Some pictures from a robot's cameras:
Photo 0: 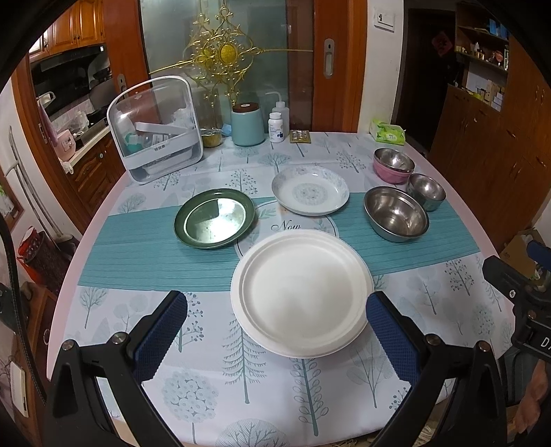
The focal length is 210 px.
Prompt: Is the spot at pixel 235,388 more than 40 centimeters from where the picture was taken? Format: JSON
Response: {"result": false}

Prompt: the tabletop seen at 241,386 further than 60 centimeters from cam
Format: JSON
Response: {"result": false}

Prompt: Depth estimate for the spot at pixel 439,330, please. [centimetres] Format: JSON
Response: {"result_cm": 25.3}

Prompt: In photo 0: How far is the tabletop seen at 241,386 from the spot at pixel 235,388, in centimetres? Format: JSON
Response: {"result_cm": 1.0}

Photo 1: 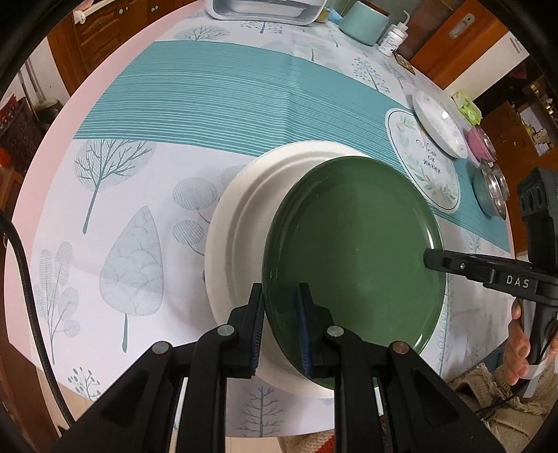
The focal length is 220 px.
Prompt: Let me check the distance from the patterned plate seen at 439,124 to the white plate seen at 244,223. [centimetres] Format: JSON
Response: {"result_cm": 49.9}

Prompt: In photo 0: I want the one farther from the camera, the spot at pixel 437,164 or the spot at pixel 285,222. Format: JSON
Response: {"result": "spot at pixel 437,164"}

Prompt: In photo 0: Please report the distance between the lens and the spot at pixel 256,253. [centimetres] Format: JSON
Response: {"result_cm": 36.7}

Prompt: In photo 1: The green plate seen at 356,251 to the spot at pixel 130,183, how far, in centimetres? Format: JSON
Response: {"result_cm": 19.3}

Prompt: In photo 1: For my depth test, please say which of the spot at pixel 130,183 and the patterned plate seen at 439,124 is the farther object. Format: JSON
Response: {"result": "patterned plate seen at 439,124"}

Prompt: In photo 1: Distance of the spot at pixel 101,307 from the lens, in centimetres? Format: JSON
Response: {"result_cm": 12.1}

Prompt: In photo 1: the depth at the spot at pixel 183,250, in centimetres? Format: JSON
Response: {"result_cm": 15.2}

